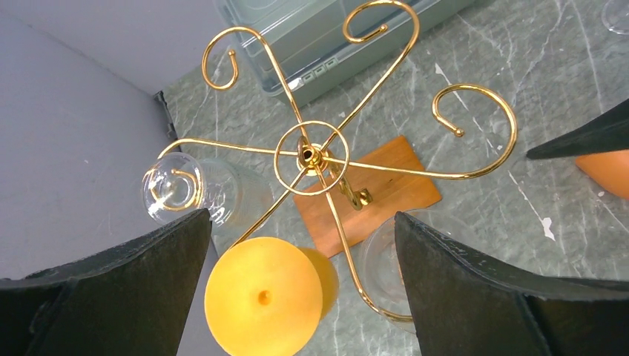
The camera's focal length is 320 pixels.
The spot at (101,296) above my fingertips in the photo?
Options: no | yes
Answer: no
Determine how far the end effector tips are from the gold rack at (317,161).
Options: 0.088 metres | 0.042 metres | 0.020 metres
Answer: 0.088 metres
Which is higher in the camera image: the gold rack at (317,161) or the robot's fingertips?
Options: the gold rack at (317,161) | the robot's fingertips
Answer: the gold rack at (317,161)
